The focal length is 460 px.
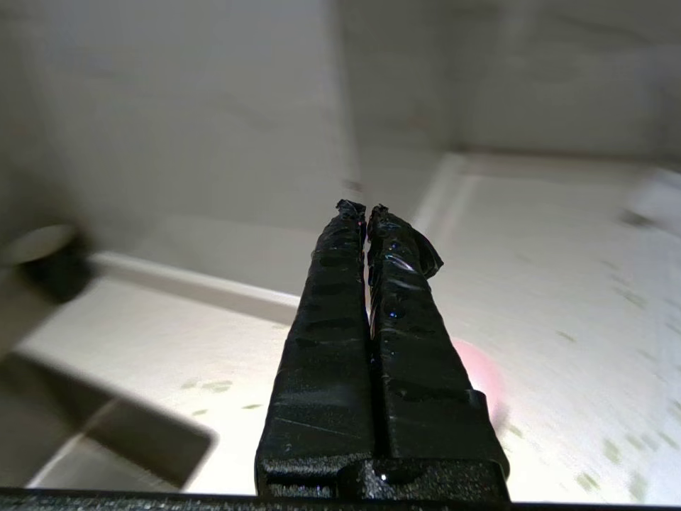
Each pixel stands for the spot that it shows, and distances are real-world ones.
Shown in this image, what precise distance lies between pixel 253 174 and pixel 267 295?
7.03 inches

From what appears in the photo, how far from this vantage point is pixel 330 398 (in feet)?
0.260

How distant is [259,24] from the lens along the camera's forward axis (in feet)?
1.296

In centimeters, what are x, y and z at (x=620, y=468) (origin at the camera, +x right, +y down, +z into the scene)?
(25.6, 19.5, 42.9)

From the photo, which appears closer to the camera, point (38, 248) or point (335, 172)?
point (335, 172)

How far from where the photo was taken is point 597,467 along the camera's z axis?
0.431m

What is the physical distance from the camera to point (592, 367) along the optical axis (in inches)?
20.20

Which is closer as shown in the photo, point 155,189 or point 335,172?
point 335,172

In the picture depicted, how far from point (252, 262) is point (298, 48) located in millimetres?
285

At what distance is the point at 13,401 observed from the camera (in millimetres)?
641

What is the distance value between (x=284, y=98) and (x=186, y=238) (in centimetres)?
29.3

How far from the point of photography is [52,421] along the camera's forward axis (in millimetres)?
621

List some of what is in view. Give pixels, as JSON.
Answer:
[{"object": "bowl", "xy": [479, 373]}]

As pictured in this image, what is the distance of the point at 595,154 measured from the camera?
74.2 centimetres

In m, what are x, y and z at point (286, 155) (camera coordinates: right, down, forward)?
(-0.055, -0.100, 0.465)

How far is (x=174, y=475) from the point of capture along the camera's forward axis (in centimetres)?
53.0

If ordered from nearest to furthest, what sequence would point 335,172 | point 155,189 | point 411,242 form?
1. point 411,242
2. point 335,172
3. point 155,189

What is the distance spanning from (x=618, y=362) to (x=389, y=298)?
1.682ft
